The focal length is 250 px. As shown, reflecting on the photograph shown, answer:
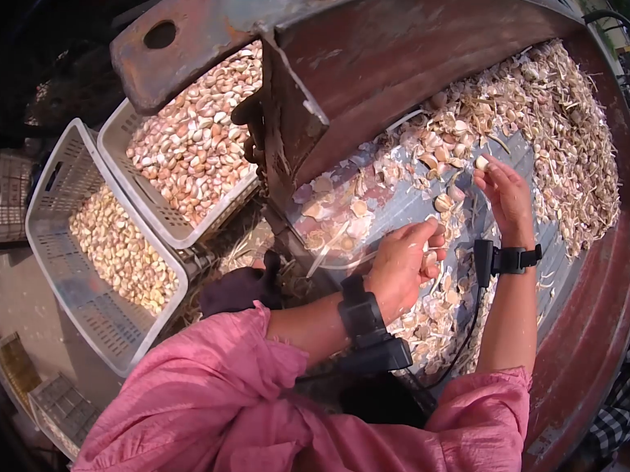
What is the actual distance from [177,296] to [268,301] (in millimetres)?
213

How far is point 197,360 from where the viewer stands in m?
0.184

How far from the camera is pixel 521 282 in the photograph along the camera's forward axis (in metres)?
0.238

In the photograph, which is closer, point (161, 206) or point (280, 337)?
point (280, 337)

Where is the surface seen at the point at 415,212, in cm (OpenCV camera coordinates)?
(14.1, -3.3, 33.3)

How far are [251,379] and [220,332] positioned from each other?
52 millimetres

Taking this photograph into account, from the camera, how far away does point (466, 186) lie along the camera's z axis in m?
0.357

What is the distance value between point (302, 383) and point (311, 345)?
465mm

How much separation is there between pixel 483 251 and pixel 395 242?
6.17 inches

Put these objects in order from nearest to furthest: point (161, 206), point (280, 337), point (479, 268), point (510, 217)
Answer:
point (280, 337) → point (510, 217) → point (479, 268) → point (161, 206)

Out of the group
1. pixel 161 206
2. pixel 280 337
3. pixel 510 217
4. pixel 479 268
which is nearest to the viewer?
pixel 280 337

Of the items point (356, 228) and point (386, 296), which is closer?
point (386, 296)

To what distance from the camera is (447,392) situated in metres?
0.284

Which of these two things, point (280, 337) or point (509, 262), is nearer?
point (280, 337)

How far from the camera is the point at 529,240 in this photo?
0.238 m

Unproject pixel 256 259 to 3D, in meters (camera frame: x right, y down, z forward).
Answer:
(-0.164, 0.066, 0.691)

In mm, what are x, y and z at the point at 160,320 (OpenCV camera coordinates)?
(-305, 162, 398)

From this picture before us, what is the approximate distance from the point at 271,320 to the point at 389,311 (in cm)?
11.4

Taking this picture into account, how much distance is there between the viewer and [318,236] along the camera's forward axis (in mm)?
298

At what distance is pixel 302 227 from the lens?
306 millimetres

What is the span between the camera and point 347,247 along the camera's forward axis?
0.315 meters

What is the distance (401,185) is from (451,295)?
0.189m

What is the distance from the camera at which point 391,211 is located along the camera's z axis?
328mm
